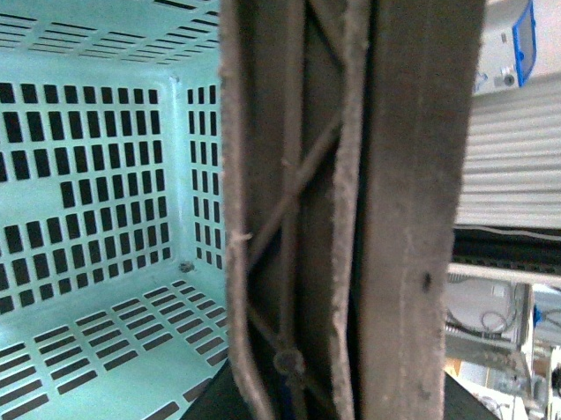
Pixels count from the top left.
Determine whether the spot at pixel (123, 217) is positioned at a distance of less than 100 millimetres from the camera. no
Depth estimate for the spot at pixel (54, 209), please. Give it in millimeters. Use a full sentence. The picture puts the spot at pixel (54, 209) at a depth of 143 millimetres.
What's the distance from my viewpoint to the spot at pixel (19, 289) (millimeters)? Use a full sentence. The picture puts the spot at pixel (19, 289) at a depth of 140 millimetres.
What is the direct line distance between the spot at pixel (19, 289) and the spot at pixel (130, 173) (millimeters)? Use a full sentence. As the crow flies, the spot at pixel (19, 289) to the spot at pixel (130, 173) is 65 millimetres.
